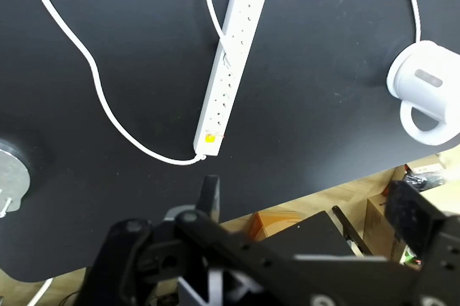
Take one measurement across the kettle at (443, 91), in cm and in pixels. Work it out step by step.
Actual size ≈ 21.9 cm
Edges: (430, 144), (454, 52)
Size in the image = √((454 - 430)² + (144 - 52)²) = 95 px
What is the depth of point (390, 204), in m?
0.158
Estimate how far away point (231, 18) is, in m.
0.540
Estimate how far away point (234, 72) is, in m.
0.599
